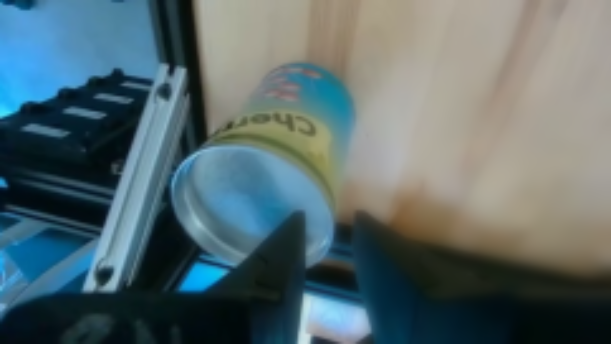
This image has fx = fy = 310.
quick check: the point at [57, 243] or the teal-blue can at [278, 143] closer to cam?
The teal-blue can at [278, 143].
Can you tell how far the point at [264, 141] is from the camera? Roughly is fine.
About 4 inches.
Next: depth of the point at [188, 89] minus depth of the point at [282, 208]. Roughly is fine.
About 3 inches.
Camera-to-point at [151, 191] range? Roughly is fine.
About 8 inches.
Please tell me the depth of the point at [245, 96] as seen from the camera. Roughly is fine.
About 8 inches.
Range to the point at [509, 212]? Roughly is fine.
About 8 inches.
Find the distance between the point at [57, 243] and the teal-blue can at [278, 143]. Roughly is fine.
About 49 inches.
